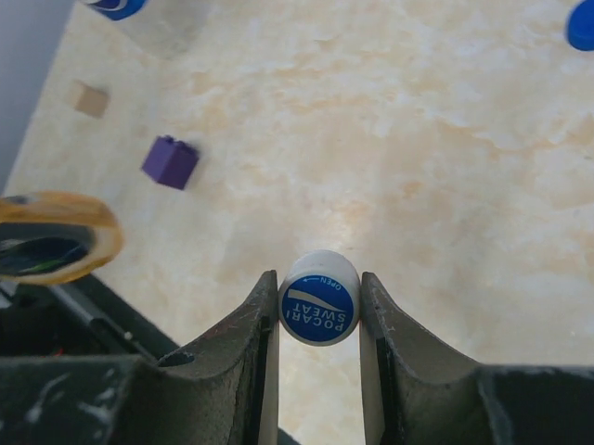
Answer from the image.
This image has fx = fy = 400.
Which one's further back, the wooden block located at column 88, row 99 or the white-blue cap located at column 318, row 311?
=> the wooden block
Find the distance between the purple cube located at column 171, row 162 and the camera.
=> 39.0 centimeters
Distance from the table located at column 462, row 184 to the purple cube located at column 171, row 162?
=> 26.4 centimeters
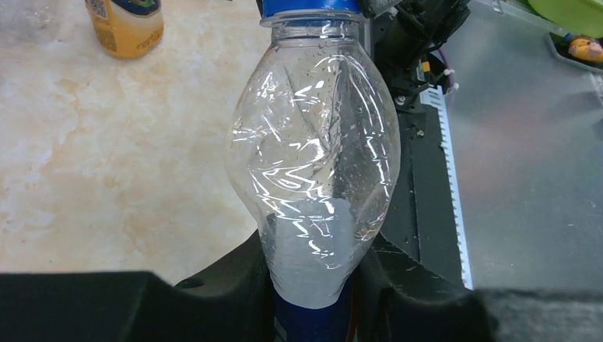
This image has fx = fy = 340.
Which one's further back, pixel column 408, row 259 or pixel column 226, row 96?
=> pixel column 226, row 96
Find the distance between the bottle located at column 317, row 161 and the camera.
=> 8.8 centimeters
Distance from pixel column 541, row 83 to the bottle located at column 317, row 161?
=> 69.4 centimeters
